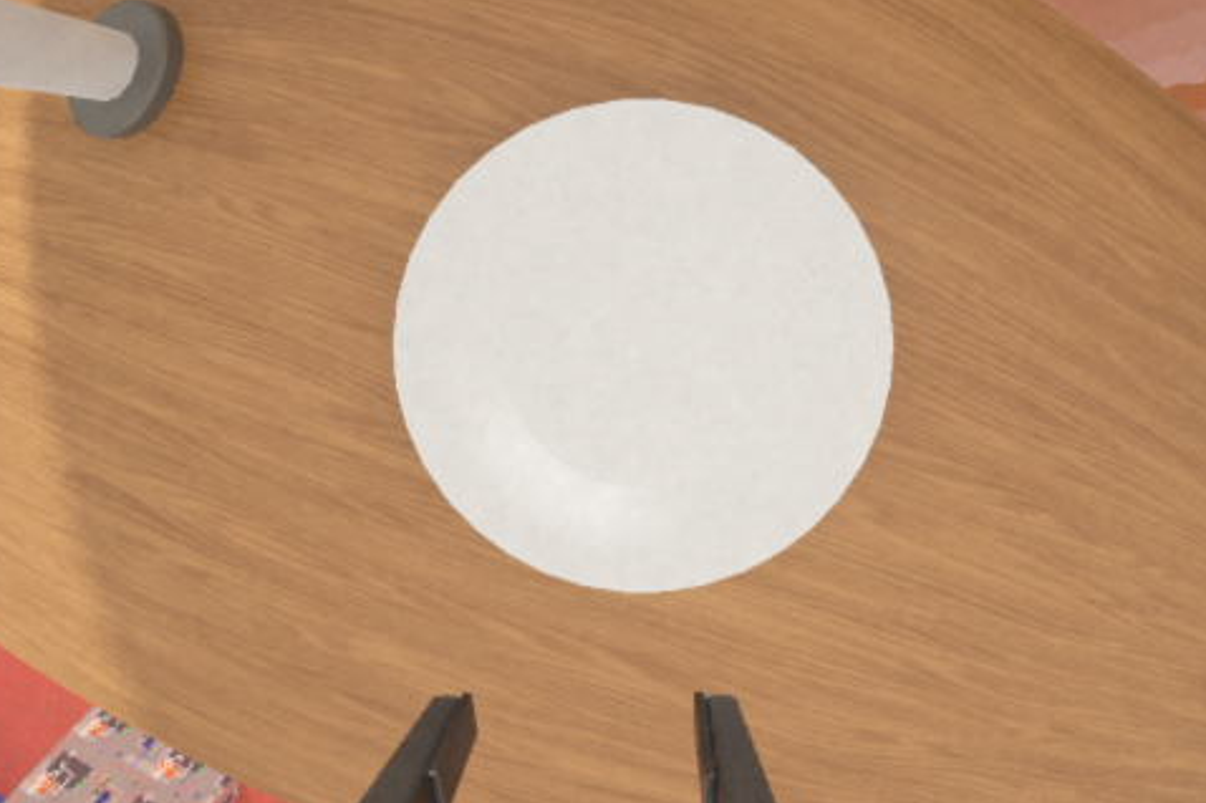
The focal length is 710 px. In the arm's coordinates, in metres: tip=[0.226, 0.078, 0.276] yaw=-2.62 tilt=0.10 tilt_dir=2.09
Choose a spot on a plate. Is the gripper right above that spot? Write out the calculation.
Plate: at (642, 344)
Where the gripper would land: (631, 354)
Gap right in the picture: about 0.005 m
Gap up in the picture: about 0.005 m
Picture right, in the arm's axes = (cos(yaw), sin(yaw)) = (cos(-2.62), sin(-2.62)) = (-0.867, -0.498)
Picture up, in the arm's axes = (-sin(yaw), cos(yaw)) = (0.498, -0.867)
Move = gap right * picture right + gap up * picture up = 0.005 * (-0.867, -0.498) + 0.005 * (0.498, -0.867) = (-0.002, -0.007) m
New position = tip + move = (0.226, 0.078) + (-0.002, -0.007) = (0.224, 0.071) m
Distance to move = sqrt((-0.002)^2 + (-0.007)^2) = 0.007 m
Lined up (within 0.02 m)? 0.007 < 0.02, so yes
